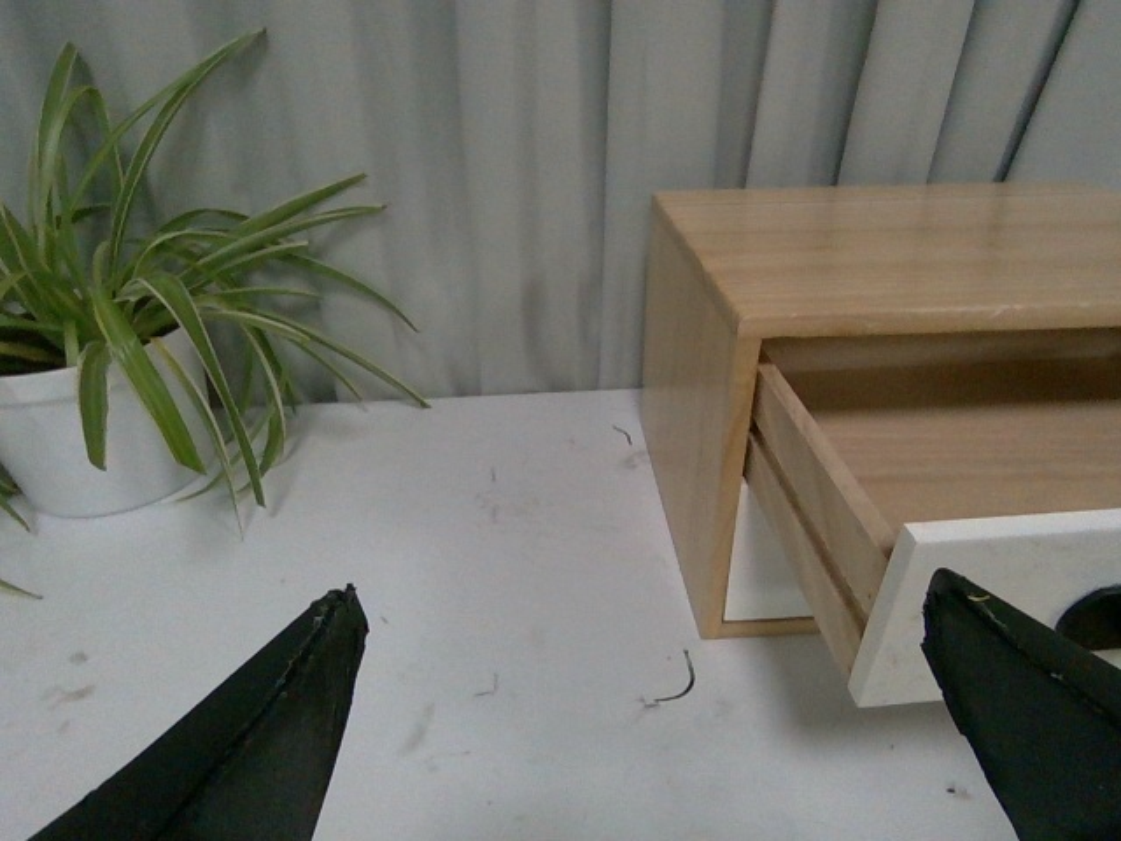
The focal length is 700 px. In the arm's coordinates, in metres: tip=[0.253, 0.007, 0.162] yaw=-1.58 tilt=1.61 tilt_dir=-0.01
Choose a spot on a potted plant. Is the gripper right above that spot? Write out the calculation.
Potted plant: pixel (104, 370)
Where the gripper would land: below the image
Offset right in the image ≈ -0.291 m
Offset up in the image ≈ 0.322 m
Image right, in the arm's axes = (cos(yaw), sin(yaw)) = (cos(-1.58), sin(-1.58)) = (-0.009, -1.000)
Image up, in the arm's axes = (-sin(yaw), cos(yaw)) = (1.000, -0.009)
Move = offset right · image right + offset up · image up = -0.291 · (-0.009, -1.000) + 0.322 · (1.000, -0.009) = (0.325, 0.288) m
Target = tip + move = (0.253, 0.007) + (0.325, 0.288) = (0.578, 0.295) m
Length of the move = √(0.325² + 0.288²) = 0.434 m
Lined up (within 0.02 m)? 0.434 ≥ 0.02, so no
